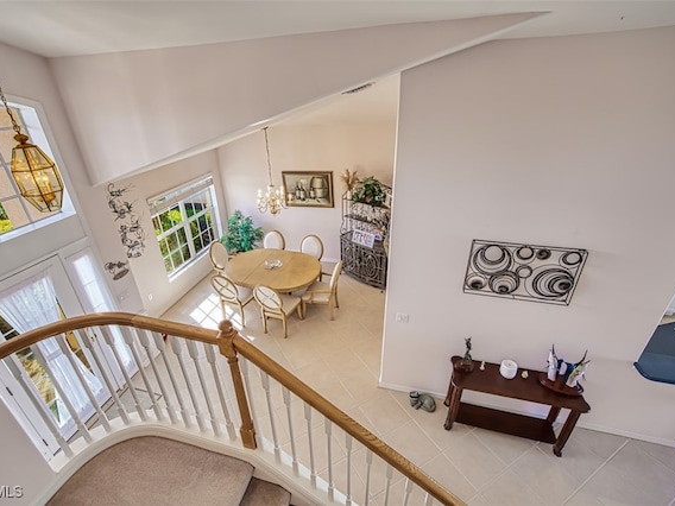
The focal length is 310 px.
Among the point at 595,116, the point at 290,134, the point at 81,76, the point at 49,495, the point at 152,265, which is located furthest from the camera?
the point at 290,134

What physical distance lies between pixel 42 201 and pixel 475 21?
289 cm

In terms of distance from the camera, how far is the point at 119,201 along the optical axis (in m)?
4.34

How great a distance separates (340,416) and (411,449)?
239cm

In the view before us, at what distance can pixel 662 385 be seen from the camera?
3.16 meters

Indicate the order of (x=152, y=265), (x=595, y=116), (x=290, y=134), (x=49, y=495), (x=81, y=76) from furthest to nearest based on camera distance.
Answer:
1. (x=290, y=134)
2. (x=152, y=265)
3. (x=81, y=76)
4. (x=595, y=116)
5. (x=49, y=495)

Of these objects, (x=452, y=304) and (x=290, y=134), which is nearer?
(x=452, y=304)

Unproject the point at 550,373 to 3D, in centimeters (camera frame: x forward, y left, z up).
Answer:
(318, -207, -118)

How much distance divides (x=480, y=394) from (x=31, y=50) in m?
5.73

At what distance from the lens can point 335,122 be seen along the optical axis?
19.3 ft

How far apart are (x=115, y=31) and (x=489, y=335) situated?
13.7 feet

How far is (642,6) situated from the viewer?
1.70 m

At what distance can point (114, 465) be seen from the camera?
5.61 feet

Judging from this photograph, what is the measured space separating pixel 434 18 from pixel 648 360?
11.8ft

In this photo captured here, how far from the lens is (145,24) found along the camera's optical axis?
2.01 metres

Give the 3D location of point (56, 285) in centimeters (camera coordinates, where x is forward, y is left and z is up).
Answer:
(307, 290, -34)

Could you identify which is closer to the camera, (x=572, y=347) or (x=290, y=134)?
(x=572, y=347)

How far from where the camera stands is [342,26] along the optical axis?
2130 millimetres

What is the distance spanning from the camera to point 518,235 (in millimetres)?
2835

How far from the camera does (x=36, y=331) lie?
4.72 feet

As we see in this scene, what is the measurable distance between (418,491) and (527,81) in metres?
3.55

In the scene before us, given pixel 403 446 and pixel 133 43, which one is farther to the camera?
pixel 403 446

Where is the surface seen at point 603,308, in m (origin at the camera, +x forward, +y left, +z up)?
(2.98, -2.40, -0.50)
